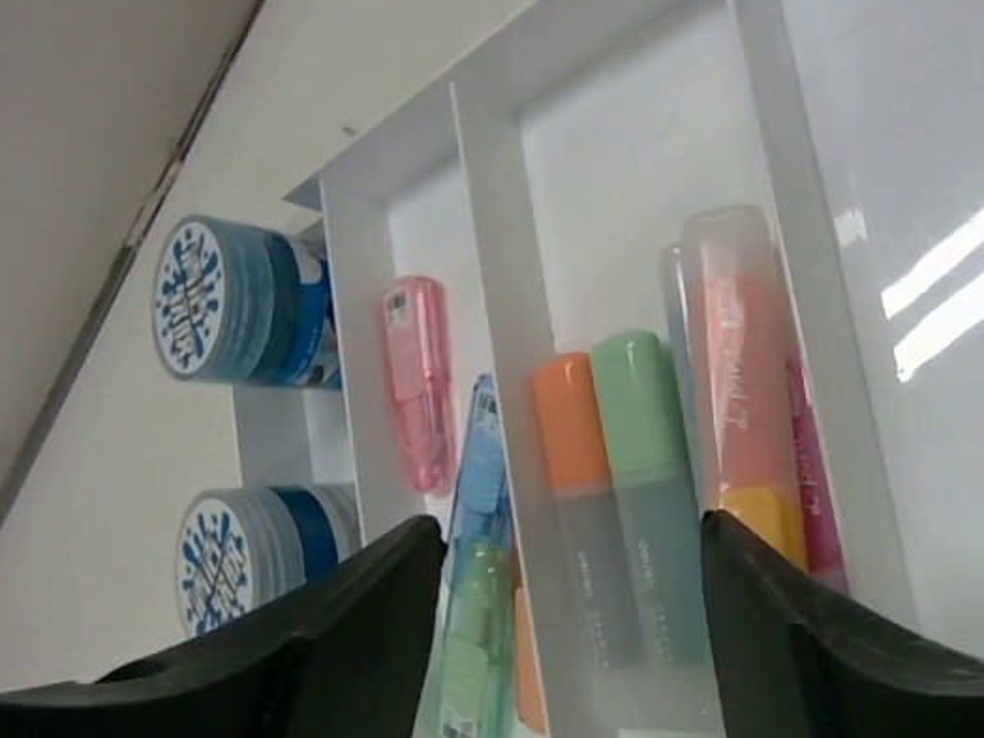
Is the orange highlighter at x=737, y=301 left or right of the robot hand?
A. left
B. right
B.
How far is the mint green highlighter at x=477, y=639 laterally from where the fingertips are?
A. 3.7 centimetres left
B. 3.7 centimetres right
A.
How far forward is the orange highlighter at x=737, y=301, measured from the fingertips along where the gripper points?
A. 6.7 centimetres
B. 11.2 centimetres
A.
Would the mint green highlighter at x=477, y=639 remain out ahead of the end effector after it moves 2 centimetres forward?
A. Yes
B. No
A.
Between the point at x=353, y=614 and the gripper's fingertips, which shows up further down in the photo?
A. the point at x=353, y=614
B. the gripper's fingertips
A.
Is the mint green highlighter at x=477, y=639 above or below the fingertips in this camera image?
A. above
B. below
B.
